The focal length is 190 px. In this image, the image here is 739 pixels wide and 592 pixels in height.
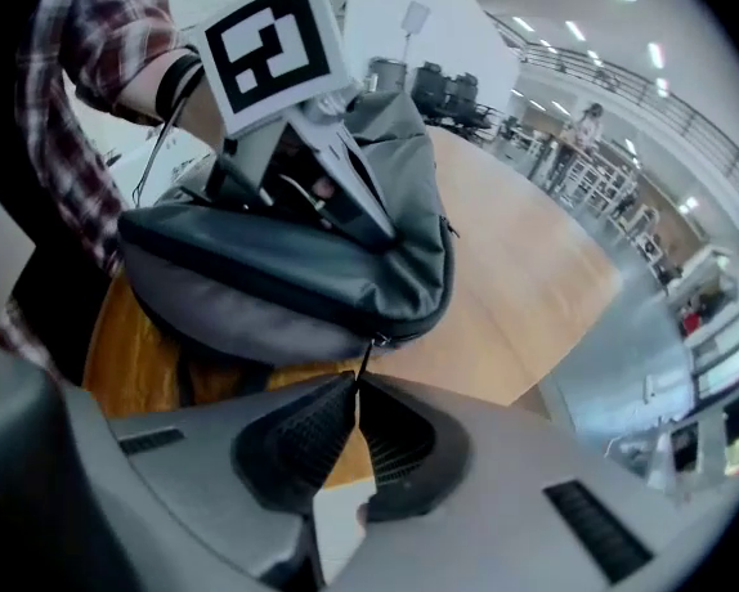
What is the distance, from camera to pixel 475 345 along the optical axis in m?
0.17

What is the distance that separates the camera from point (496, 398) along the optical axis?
5.92 inches

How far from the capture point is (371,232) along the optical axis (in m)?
0.15

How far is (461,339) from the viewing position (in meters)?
0.17

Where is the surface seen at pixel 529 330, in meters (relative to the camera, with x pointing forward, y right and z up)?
(0.179, 0.174, -0.039)

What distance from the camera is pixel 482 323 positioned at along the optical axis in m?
0.18

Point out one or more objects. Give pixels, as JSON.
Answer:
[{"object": "bag", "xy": [330, 282]}]

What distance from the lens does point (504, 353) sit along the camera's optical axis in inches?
6.47

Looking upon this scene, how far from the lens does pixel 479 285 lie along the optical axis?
0.21m

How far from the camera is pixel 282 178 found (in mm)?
110

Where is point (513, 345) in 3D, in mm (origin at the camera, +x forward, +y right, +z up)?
(169, 142, -51)

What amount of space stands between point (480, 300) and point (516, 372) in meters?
0.08

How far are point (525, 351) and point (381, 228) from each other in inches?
7.30
